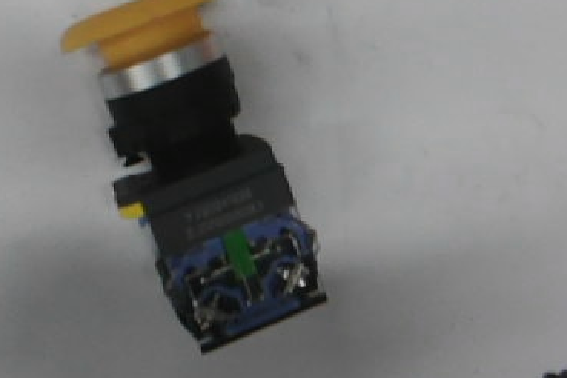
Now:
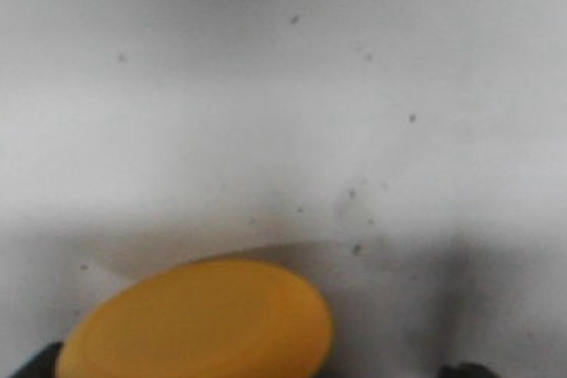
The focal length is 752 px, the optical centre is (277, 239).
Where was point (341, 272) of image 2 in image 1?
[244, 8]
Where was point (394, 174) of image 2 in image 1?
out of view
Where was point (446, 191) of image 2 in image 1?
out of view
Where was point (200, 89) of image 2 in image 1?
out of view
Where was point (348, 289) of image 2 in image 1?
[250, 20]
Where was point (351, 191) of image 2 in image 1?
out of view
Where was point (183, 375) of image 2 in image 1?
[152, 10]
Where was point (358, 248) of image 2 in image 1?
out of view
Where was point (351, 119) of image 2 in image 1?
out of view
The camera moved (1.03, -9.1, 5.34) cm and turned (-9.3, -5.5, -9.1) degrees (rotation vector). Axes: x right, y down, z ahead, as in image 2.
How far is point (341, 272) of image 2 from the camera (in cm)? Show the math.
Match in image 1: (244, 8)
Lens distortion: small
Without the rotation = (244, 8) rotated by (9.3, 5.5, 9.1) degrees = (366, -131)
Parallax in y = -131 - 272 = -403 px
Pixels from centre = -131 - 239 = -370 px
Depth = (focal length * move down - pixels from centre * move ahead) / parallax = (752 * (-9.1) - (-370) * 5.34) / (-403) = (-6843.2 - (-1975.8)) / (-403) = -4867.4 / (-403) = 12.1 cm
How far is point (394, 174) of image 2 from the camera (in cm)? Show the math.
Match in image 1: out of view, so can't triangulate
Depth by eye: about 11.6 cm
